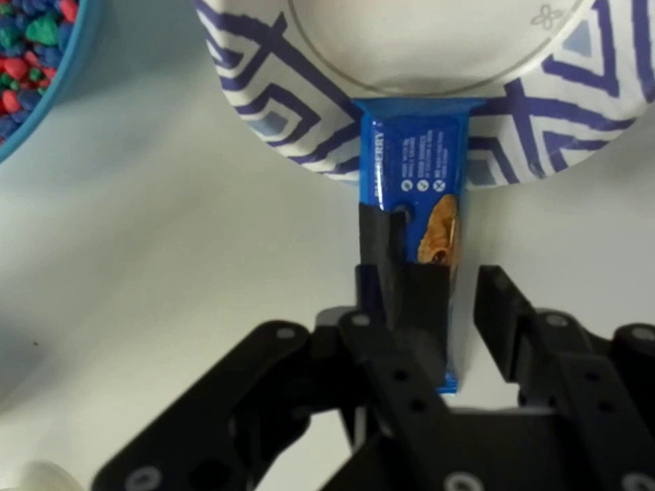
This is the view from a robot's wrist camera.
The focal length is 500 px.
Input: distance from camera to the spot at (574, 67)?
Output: That's 6.6 in.
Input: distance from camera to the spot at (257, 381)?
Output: That's 4.0 in.
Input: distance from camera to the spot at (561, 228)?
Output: That's 8.5 in.
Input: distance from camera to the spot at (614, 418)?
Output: That's 3.3 in.
